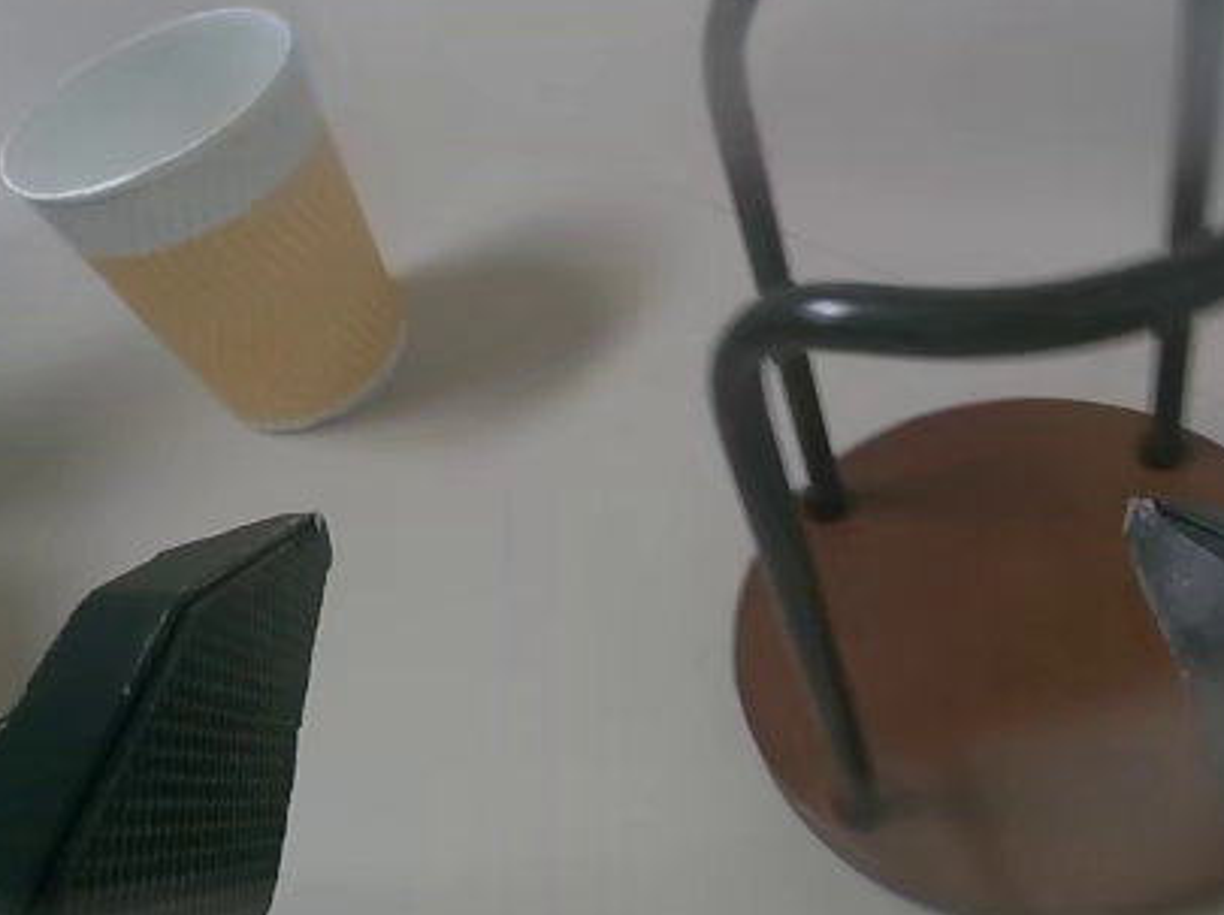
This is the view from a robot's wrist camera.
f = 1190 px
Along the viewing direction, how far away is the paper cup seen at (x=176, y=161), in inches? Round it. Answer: It's roughly 10 inches from the lens.
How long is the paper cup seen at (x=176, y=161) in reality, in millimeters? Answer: About 104 millimeters, I think.
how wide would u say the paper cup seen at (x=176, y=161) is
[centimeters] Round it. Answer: My estimate is 6 centimeters.
